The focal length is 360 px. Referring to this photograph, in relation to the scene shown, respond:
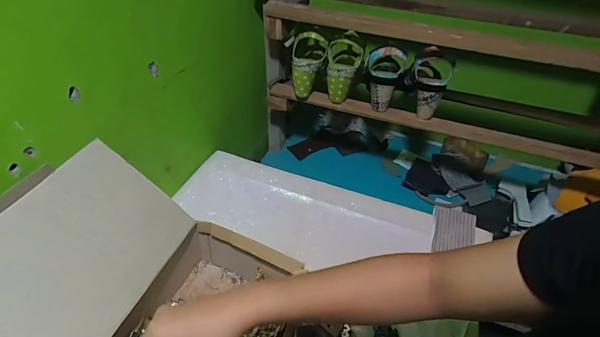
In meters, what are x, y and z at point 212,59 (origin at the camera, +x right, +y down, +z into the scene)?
(-0.217, -0.270, 0.903)

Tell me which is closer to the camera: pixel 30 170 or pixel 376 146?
pixel 30 170

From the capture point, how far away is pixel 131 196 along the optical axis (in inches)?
20.91

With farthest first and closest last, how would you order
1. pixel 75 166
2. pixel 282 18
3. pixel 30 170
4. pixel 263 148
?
pixel 263 148 → pixel 282 18 → pixel 75 166 → pixel 30 170

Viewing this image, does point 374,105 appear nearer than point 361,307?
No

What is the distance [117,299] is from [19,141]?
0.747 feet

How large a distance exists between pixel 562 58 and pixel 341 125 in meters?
0.657

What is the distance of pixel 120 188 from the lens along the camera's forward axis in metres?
0.525

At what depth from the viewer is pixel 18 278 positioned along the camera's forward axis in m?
0.424

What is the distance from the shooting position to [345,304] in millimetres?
357

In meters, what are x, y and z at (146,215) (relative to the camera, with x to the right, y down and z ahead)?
(-0.226, 0.070, 0.537)

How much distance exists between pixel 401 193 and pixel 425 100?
306 millimetres

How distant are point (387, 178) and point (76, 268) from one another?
78.5cm

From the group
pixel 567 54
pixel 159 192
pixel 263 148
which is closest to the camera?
pixel 159 192

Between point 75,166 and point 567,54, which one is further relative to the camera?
point 567,54

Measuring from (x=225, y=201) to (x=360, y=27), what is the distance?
45.1cm

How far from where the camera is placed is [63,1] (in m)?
0.463

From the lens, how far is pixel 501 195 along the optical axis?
976mm

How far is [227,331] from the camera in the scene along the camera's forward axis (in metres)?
0.329

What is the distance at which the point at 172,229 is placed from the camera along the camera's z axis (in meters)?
0.555

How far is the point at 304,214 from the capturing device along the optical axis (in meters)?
0.731

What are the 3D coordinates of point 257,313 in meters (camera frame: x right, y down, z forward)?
(-0.039, 0.135, 0.339)

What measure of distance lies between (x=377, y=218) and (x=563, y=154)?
1.341 feet
